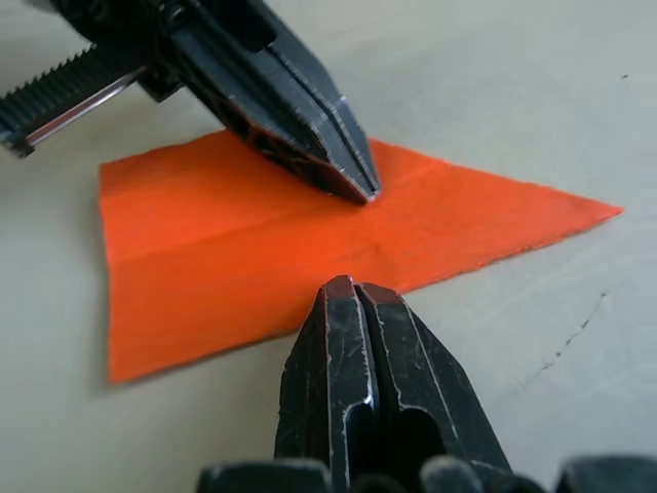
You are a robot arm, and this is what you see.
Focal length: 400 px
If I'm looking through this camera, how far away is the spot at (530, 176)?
12.3 centimetres
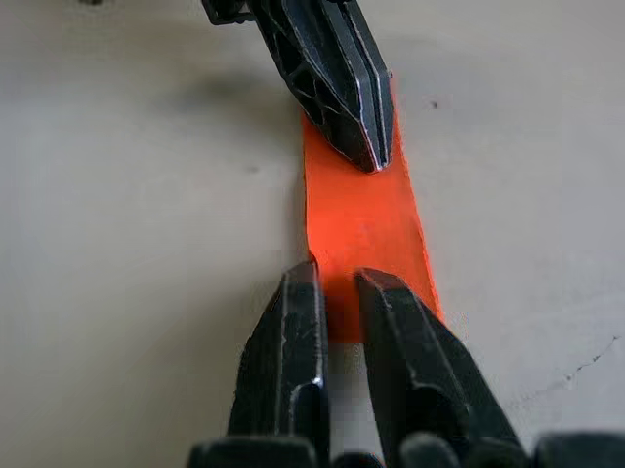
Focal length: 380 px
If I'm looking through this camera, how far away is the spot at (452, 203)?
13.1 centimetres
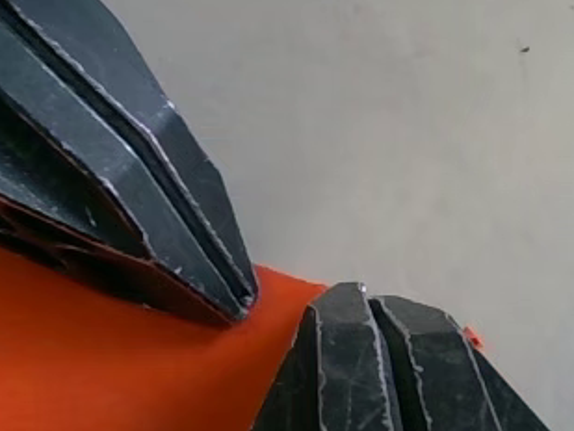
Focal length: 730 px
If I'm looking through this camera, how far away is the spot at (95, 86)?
9.3 centimetres
